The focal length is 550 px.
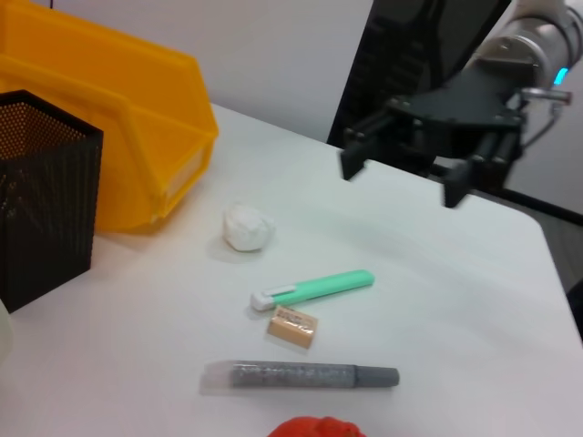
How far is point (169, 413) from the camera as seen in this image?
315 mm

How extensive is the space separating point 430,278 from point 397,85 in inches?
46.90

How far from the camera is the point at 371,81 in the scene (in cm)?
165.9

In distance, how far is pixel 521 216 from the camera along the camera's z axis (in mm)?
697

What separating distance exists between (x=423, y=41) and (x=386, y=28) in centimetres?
12.9

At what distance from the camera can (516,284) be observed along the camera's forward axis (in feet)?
1.79

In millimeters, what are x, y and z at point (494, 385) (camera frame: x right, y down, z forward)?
(153, 121, 410)

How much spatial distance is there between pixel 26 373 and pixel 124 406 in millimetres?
57

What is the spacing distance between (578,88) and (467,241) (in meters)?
2.07

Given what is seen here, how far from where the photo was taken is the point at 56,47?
0.50m

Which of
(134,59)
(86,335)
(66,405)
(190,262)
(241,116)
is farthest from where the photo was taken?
(241,116)

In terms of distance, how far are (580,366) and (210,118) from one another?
0.38 metres

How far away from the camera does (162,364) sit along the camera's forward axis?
34.3 cm

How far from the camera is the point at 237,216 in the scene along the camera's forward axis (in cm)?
45.8

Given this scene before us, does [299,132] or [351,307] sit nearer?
[351,307]

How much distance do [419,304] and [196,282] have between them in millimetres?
191

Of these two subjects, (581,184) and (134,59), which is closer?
(134,59)

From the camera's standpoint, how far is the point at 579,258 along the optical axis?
234.5 centimetres

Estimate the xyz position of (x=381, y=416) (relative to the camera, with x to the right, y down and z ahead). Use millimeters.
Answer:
(61, 124, 354)

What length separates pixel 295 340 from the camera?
1.270 feet

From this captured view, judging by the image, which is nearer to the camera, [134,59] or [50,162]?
[50,162]

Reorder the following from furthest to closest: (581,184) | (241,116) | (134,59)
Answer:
(581,184) → (241,116) → (134,59)

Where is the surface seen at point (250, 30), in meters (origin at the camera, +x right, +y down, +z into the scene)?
(-0.046, -0.249, 0.729)
